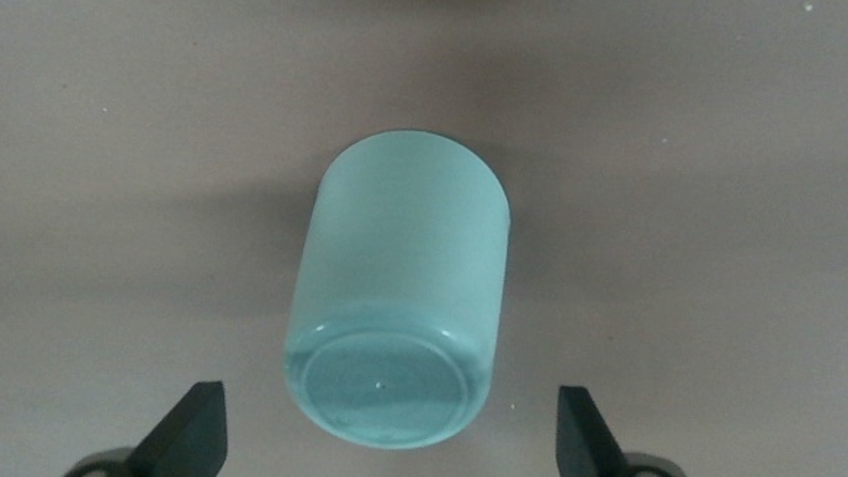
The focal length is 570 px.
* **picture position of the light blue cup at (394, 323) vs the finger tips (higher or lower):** higher
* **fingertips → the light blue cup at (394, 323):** 40 millimetres
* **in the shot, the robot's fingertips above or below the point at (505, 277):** below
